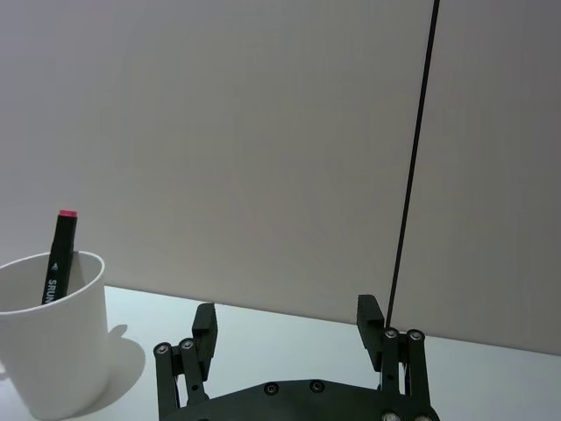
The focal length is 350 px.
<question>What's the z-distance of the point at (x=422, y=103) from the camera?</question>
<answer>11.2 inches.</answer>
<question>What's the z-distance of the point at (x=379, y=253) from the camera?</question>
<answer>13.5 inches.</answer>
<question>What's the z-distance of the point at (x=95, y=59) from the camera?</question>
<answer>13.3 inches.</answer>
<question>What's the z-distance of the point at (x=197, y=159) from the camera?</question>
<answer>13.9 inches.</answer>
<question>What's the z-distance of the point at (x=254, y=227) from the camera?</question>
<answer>14.4 inches.</answer>
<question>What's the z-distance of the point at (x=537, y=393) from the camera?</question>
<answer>12.0 inches.</answer>
